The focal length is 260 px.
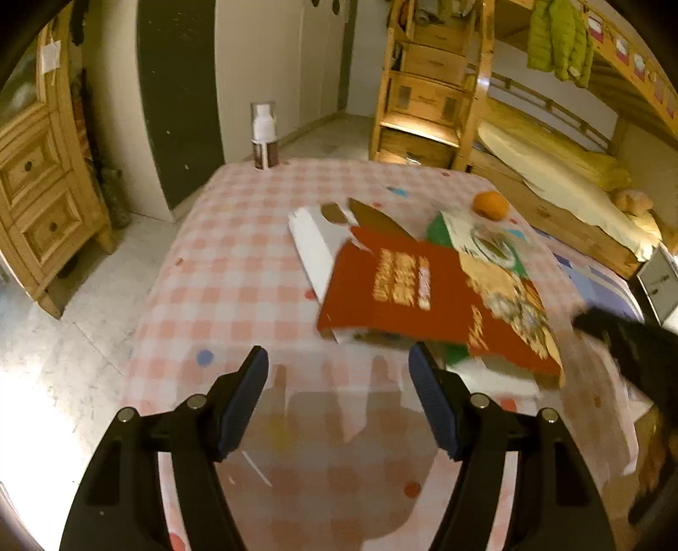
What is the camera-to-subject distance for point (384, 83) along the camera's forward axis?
932 millimetres

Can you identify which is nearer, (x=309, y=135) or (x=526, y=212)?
(x=526, y=212)

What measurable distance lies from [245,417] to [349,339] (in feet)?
0.304

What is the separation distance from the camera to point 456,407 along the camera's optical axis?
0.070 meters

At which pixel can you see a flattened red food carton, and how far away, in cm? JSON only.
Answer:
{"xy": [407, 293], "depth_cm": 14.7}

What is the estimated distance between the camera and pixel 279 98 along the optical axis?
123.0 centimetres

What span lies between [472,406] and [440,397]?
1.2 cm

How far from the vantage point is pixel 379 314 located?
5.52 inches

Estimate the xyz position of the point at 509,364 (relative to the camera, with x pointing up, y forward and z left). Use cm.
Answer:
(-5.6, 15.3, -12.4)

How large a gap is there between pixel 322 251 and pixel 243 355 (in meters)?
0.093

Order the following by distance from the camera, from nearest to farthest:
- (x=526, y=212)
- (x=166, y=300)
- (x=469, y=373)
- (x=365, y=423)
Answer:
(x=365, y=423)
(x=469, y=373)
(x=166, y=300)
(x=526, y=212)

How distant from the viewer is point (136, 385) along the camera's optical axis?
125mm

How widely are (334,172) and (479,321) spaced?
26.7 centimetres

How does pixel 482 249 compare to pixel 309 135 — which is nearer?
pixel 482 249

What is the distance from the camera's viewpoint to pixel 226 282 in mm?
187

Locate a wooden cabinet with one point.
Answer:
(43,178)

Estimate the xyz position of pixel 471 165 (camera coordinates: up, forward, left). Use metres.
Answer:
(0.592, 1.056, -0.653)

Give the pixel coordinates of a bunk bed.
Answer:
(551,170)

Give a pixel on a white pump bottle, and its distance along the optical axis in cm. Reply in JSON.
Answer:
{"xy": [264, 136], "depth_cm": 28.1}

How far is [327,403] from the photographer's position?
13.5 cm

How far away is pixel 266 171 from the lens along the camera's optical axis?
0.316 meters

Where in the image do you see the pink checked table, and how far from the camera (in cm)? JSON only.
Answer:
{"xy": [237, 263], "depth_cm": 20.1}
